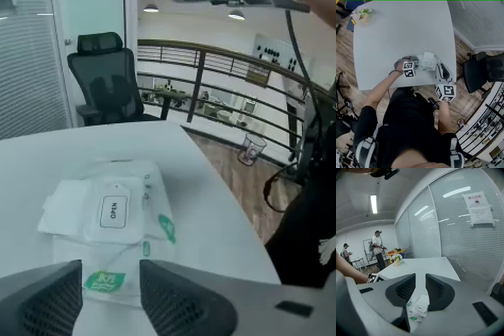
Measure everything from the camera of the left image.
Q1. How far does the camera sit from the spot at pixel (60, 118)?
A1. 0.944 meters

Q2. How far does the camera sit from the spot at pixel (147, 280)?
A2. 0.093 meters

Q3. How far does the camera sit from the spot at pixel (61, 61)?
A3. 0.772 meters

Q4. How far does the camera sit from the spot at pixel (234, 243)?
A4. 0.205 meters

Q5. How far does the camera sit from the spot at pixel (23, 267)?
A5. 0.113 meters

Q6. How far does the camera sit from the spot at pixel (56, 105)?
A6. 0.877 meters

